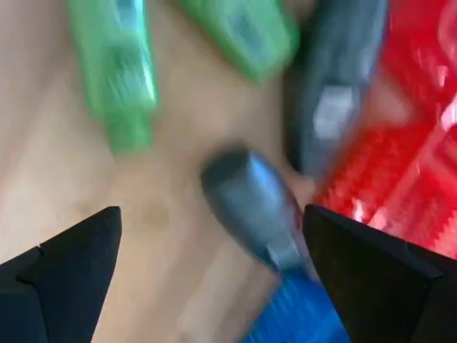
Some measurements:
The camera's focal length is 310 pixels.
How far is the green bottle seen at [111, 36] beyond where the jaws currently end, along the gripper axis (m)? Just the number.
0.050
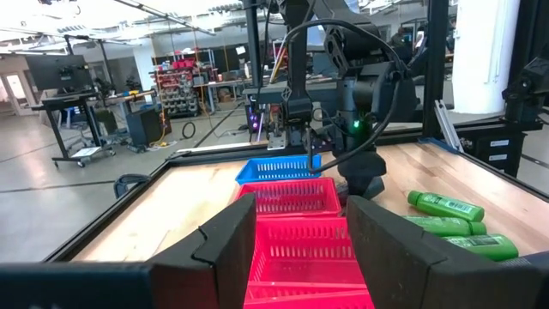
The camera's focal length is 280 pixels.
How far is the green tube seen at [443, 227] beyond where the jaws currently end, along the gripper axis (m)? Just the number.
0.238
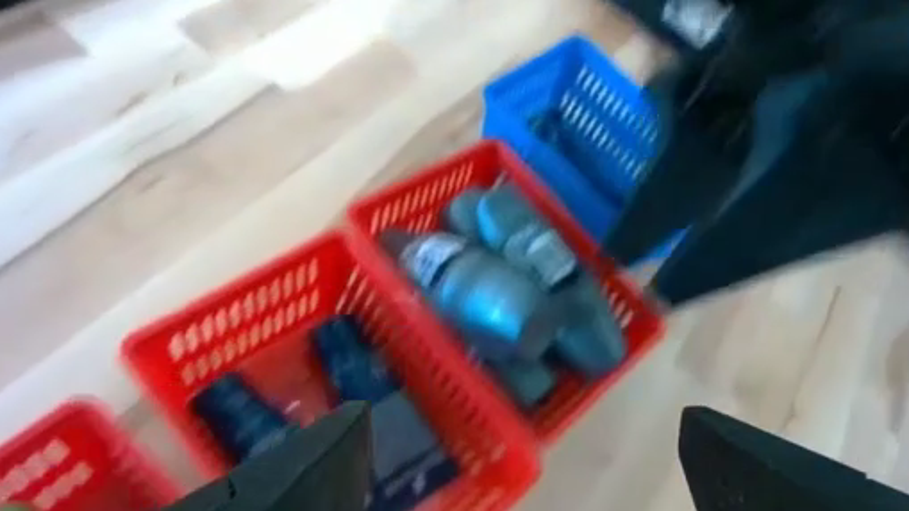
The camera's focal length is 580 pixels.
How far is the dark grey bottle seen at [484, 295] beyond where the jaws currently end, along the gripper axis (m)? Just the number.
0.205
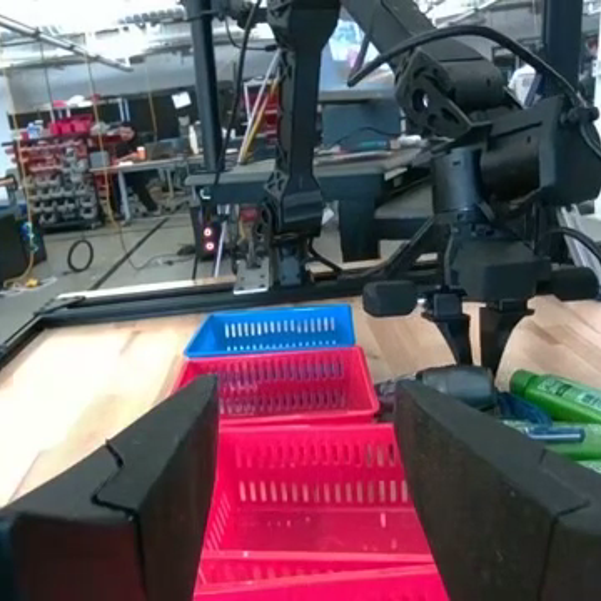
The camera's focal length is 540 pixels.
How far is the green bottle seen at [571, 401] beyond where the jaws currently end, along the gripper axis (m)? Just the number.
0.270
